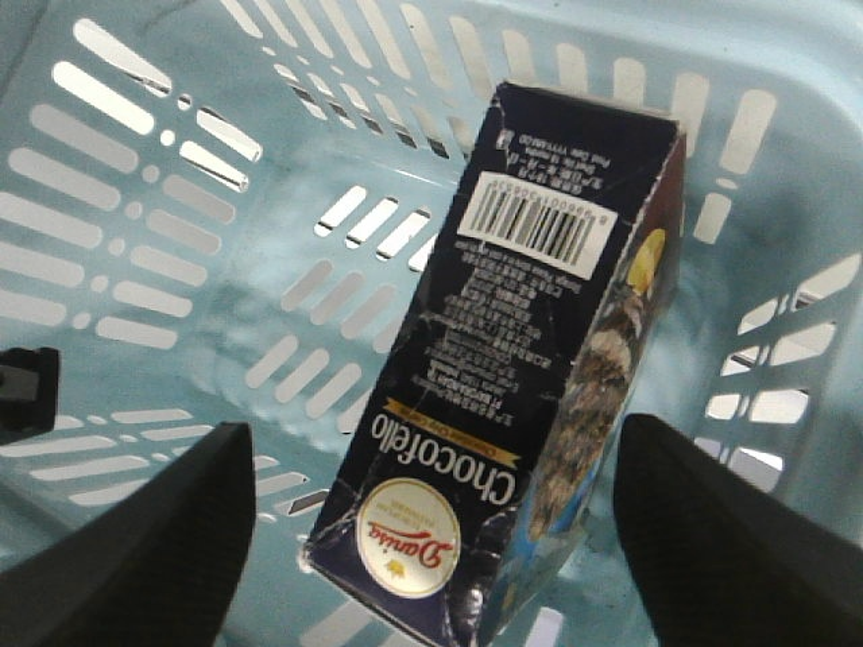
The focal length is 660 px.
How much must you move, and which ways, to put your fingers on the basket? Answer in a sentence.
In gripper coordinates, the offset from the fingertips to the basket is 9.4 cm to the left, 1.4 cm up and 22.4 cm forward.
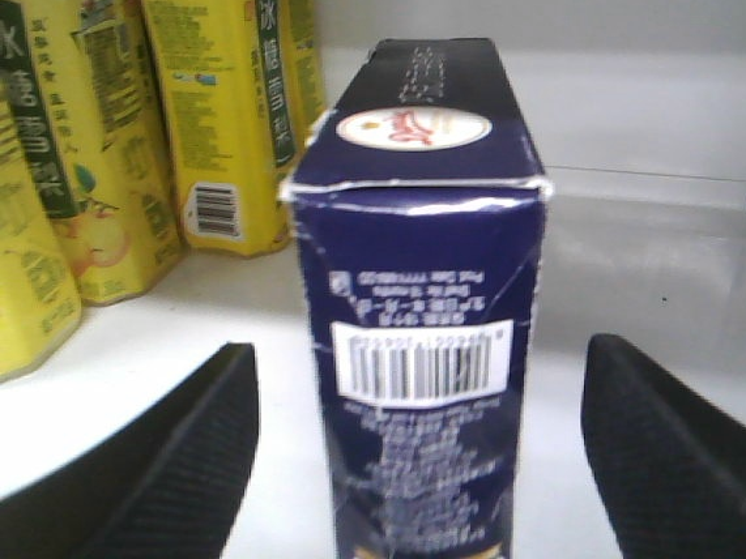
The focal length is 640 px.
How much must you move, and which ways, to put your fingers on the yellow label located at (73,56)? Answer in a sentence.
In gripper coordinates, the offset from the fingertips to the yellow label located at (73,56) is 13.5 cm to the left, 4.1 cm up and 16.6 cm forward.
